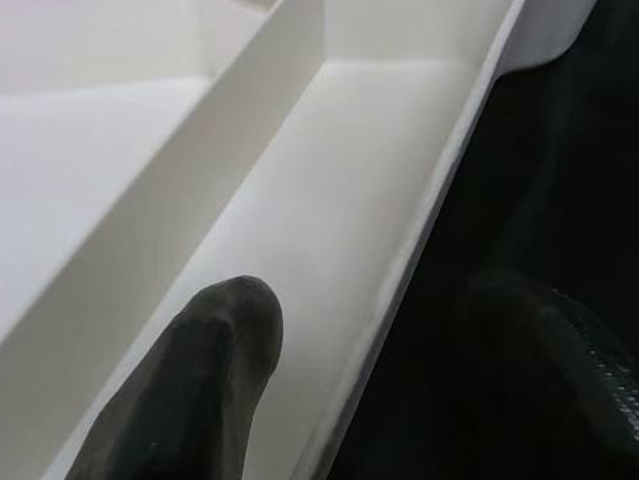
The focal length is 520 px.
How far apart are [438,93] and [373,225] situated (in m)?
0.064

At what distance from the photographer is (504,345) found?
0.079 metres

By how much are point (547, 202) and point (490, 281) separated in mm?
69

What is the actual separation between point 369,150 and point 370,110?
21mm

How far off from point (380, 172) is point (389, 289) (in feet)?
0.252

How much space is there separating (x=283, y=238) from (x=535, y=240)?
0.069 meters

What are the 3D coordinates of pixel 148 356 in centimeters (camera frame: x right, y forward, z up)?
(-2.3, 6.8, -1.5)

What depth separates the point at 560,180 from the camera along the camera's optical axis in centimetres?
15.1

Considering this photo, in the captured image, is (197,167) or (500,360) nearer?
(500,360)

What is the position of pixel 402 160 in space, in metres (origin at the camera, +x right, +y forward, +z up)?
(0.026, 0.163, 0.025)

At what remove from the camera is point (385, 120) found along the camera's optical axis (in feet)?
0.586

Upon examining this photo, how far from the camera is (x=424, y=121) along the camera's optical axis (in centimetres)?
17.3

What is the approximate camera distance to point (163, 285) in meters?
0.140

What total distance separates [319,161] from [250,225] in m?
0.033

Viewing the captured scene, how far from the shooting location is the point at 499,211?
14.9cm

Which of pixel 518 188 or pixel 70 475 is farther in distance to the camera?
pixel 518 188

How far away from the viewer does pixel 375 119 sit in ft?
0.591

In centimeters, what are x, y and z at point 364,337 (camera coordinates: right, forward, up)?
(0.7, 8.6, -1.6)

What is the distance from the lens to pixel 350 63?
0.657ft

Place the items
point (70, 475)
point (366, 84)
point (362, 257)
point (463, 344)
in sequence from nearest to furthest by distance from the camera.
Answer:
point (70, 475)
point (463, 344)
point (362, 257)
point (366, 84)

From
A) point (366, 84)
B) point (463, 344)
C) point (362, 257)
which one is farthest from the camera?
point (366, 84)

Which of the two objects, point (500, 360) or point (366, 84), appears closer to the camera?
point (500, 360)

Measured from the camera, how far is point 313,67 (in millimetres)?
195
